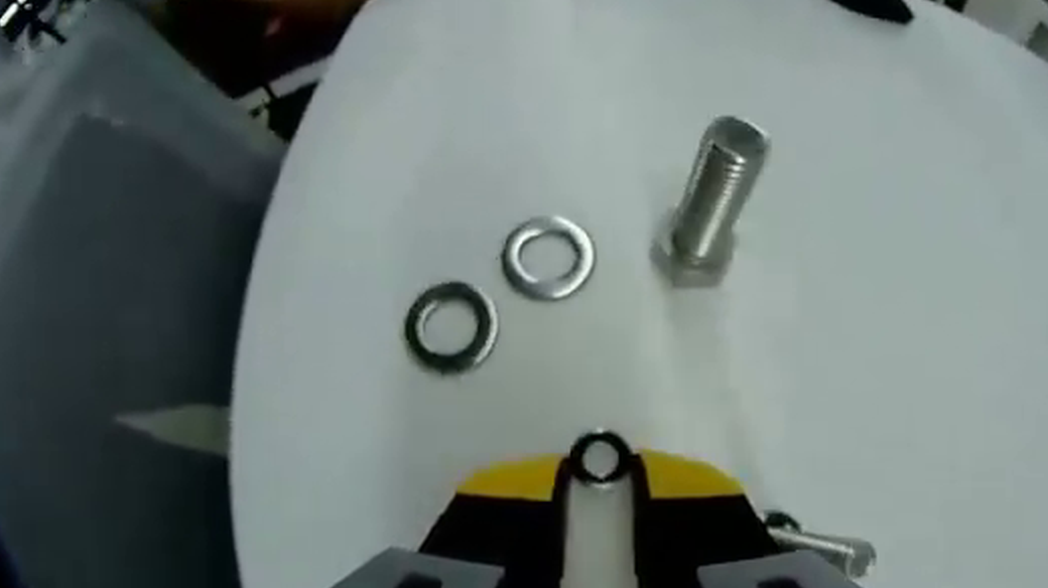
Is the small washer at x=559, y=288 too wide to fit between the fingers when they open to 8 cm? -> Nope.
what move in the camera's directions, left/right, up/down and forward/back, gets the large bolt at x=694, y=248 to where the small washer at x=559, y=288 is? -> Left by 4.7 cm, down by 1.4 cm and forward by 1.3 cm.
